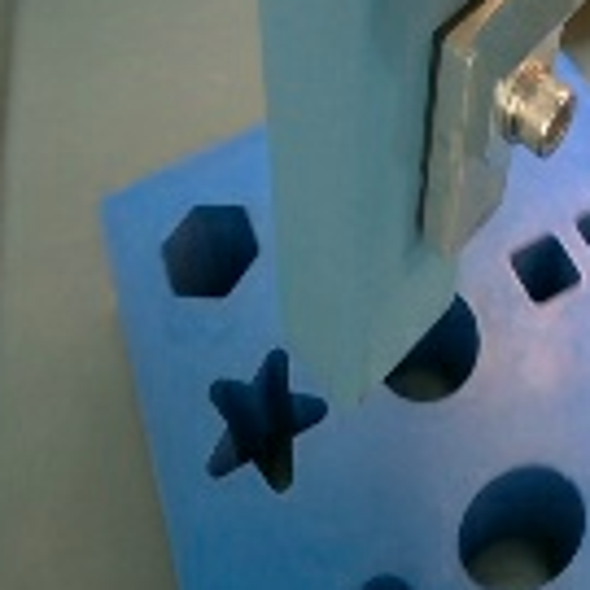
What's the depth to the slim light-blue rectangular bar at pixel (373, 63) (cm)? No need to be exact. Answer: Looks like 11 cm.
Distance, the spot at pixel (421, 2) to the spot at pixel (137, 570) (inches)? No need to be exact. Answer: ~9 in
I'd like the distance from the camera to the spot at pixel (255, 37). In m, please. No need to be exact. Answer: Maybe 0.45 m.
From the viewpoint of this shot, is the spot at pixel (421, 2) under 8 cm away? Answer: no
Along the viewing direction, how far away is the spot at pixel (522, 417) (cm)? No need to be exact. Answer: 24 cm from the camera.
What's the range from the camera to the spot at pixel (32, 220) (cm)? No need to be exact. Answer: The camera is 40 cm from the spot at pixel (32, 220).
